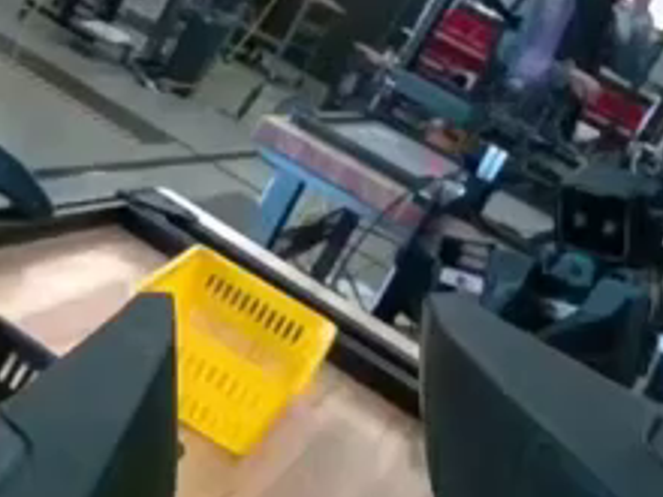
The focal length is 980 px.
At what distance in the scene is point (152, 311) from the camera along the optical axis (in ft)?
0.319

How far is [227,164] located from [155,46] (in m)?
1.027

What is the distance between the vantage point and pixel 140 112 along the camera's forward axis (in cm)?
509.9

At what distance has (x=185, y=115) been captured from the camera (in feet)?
17.896

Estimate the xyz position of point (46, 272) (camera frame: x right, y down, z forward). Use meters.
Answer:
(-0.194, 0.016, 0.650)

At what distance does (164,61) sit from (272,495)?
5.261 m

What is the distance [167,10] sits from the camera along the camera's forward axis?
543.6 centimetres

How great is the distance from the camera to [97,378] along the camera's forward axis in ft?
0.263

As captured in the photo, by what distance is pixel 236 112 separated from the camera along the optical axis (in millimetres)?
5894

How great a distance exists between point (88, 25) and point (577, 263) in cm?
527.7

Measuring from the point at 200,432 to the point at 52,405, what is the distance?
49.8 centimetres

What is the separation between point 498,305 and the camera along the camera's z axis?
0.578m

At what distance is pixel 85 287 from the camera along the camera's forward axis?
0.664 meters

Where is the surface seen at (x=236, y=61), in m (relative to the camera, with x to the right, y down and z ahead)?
(-0.572, -1.110, 5.706)

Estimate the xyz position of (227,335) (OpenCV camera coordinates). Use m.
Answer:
(-0.074, 0.060, 0.681)

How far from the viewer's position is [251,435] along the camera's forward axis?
21.92 inches
